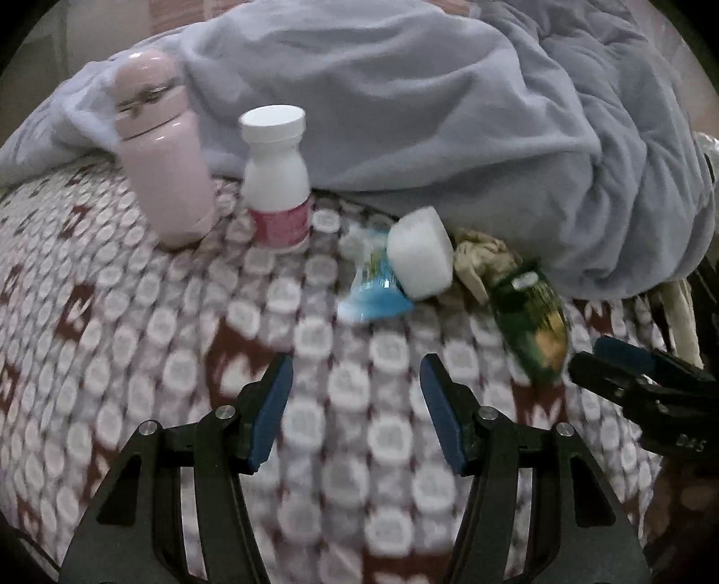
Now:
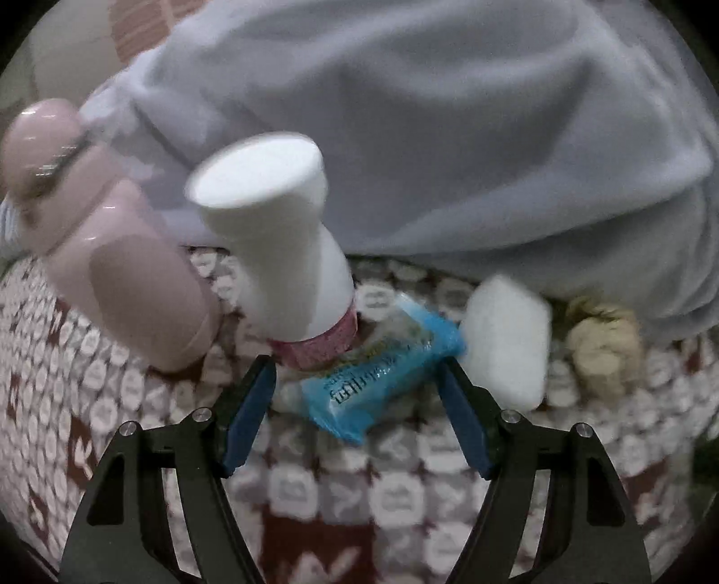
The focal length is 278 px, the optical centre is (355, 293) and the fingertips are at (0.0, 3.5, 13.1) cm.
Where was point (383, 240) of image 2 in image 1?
[333, 179]
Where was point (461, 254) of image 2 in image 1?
[382, 192]
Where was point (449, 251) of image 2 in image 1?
[373, 189]
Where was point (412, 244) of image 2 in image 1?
[351, 182]
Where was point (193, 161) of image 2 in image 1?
[223, 114]
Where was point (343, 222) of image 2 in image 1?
[311, 164]
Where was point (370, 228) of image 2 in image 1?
[328, 171]
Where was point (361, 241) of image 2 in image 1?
[321, 178]
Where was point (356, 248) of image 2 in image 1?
[317, 183]
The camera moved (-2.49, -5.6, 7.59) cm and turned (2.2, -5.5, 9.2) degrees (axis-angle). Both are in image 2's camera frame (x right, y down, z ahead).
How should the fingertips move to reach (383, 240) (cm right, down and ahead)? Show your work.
In image 1: (333, 179)
Lens distortion: too large to triangulate
Estimated depth ≈ 14.3 cm
Right of the camera = (x − centre x) × depth ÷ focal length = (383 − 355) × 14.3 ÷ 278 = 1.4 cm
Down from the camera = (y − centre y) × depth ÷ focal length = (240 − 293) × 14.3 ÷ 278 = -2.7 cm
From the fingertips = (right, down, depth) − fingertips = (1.4, -2.7, 14.3) − (0.0, 3.5, 13.1) = (1.4, -6.2, 1.2) cm
Would the fingertips close on that exact spot? no
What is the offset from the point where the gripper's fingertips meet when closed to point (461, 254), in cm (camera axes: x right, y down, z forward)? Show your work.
In image 1: (382, 192)
Lens distortion: too large to triangulate
Estimated depth ≈ 14.8 cm
Right of the camera ≈ 6.0 cm
Down from the camera ≈ -2.2 cm
From the fingertips = (right, down, depth) − fingertips = (6.0, -2.2, 14.8) − (0.0, 3.5, 13.1) = (6.0, -5.7, 1.7) cm
Would the fingertips close on that exact spot? no
